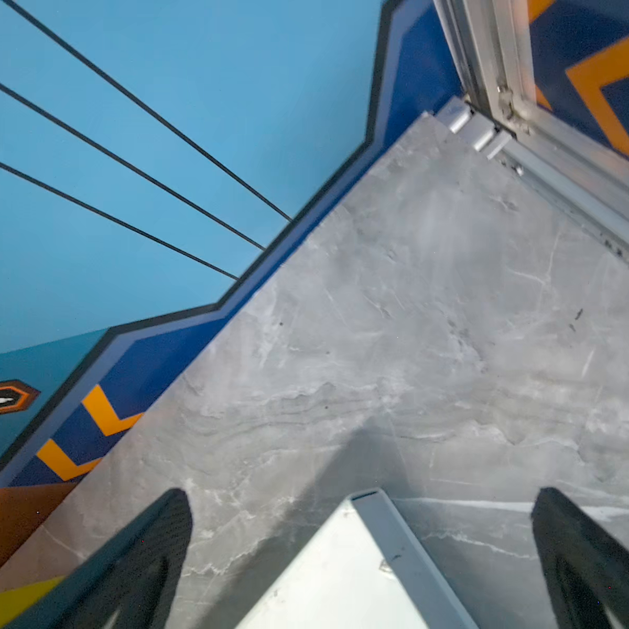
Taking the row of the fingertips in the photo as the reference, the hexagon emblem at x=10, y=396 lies above it.
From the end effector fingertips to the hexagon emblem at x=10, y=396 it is 36cm.
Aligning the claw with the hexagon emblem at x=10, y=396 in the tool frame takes 29cm to the left and 11cm down.
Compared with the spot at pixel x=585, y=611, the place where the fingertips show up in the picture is higher.
